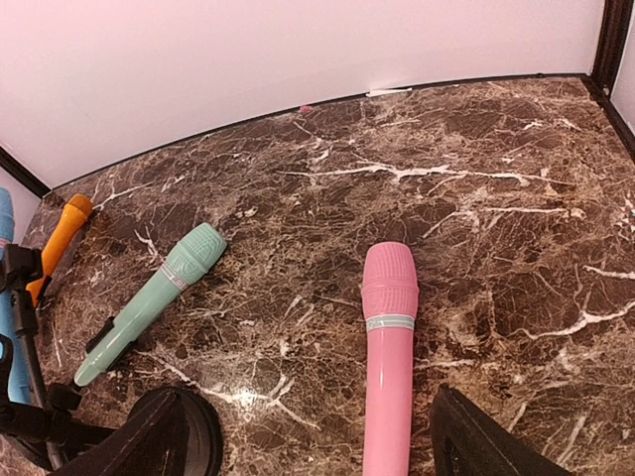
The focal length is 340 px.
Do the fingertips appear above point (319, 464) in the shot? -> Yes.
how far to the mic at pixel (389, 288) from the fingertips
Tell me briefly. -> About 15.9 centimetres from the mic at pixel (389, 288).
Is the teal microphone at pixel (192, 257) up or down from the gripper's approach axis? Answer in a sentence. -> For pointing at the teal microphone at pixel (192, 257), the required vertical shift in the tool frame is down.
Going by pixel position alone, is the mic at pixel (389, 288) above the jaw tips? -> Yes.
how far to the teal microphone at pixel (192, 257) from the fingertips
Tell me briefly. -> About 26.4 centimetres from the teal microphone at pixel (192, 257).
